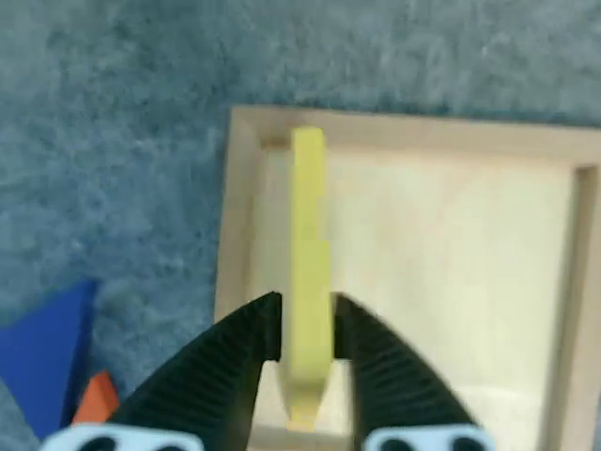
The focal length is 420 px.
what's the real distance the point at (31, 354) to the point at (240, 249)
My estimate is 7.9 cm.
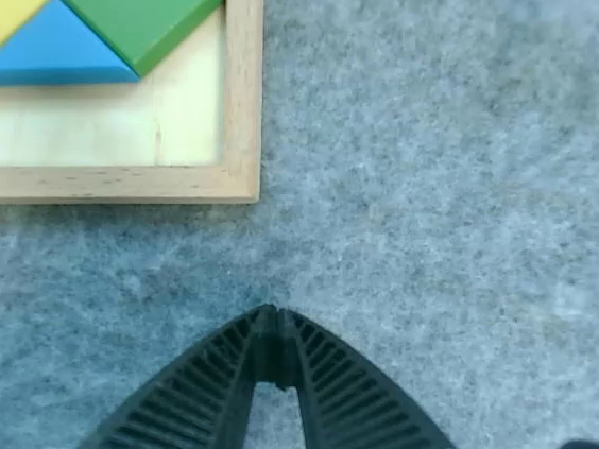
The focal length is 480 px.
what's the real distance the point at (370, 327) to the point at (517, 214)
My estimate is 5.3 cm.
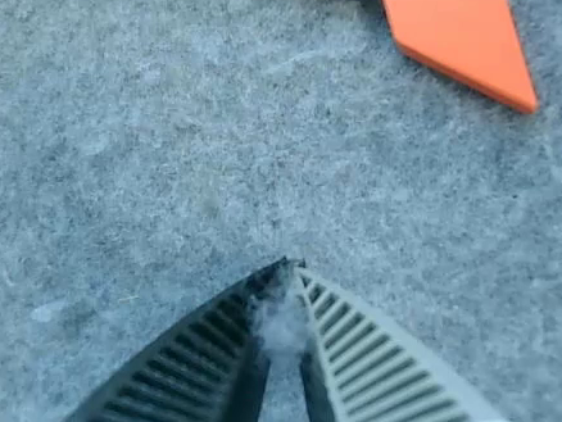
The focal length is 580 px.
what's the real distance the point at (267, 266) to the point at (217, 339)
My estimate is 3.8 cm.
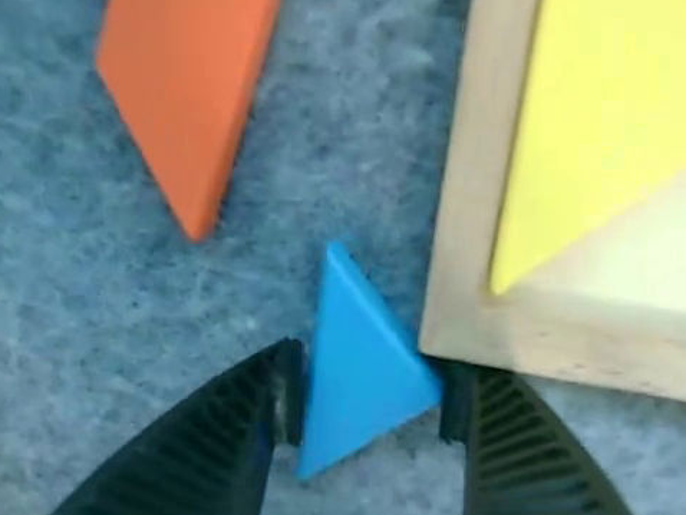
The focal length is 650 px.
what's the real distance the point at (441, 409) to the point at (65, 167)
My estimate is 8.2 cm.
